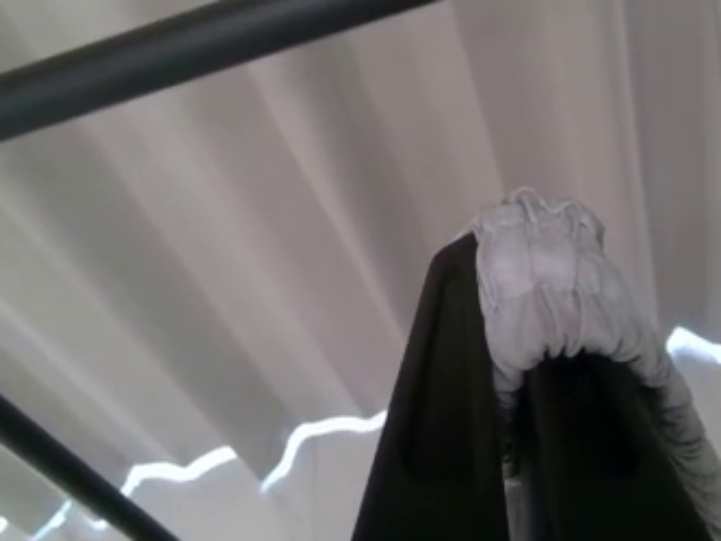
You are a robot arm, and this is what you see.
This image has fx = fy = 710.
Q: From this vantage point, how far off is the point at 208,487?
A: Around 148.4 cm
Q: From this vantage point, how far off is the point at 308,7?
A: Around 23.5 cm
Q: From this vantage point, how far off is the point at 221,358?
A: Around 130.0 cm
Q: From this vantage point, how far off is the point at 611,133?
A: Around 99.7 cm
